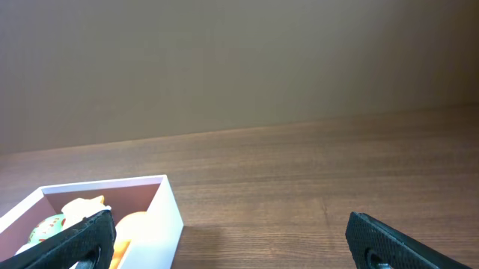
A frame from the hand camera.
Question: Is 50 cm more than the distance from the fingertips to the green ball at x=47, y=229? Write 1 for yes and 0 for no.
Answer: 1

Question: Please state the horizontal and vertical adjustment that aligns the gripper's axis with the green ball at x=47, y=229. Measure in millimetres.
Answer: The gripper should go 237 mm to the left and 161 mm down.

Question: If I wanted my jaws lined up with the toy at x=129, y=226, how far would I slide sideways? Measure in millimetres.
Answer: 130 mm to the left, roughly.

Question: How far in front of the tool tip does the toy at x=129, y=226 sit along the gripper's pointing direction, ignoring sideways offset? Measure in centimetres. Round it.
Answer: Around 14 cm forward.

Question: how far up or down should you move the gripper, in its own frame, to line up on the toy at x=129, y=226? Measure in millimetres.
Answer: For the arm to point straight at the toy at x=129, y=226, its up/down shift in the end effector's frame is 150 mm down.

